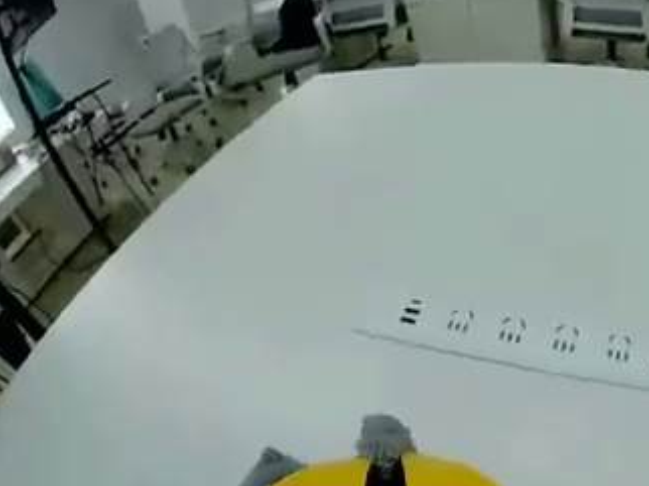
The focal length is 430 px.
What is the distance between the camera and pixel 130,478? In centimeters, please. 30.1
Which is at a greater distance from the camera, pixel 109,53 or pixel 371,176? pixel 109,53
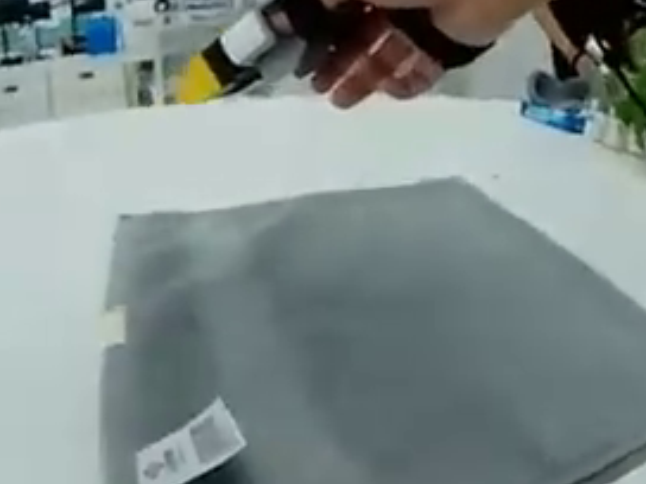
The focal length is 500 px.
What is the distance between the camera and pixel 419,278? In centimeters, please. 36.0
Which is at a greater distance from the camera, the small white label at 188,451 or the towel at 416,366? towel
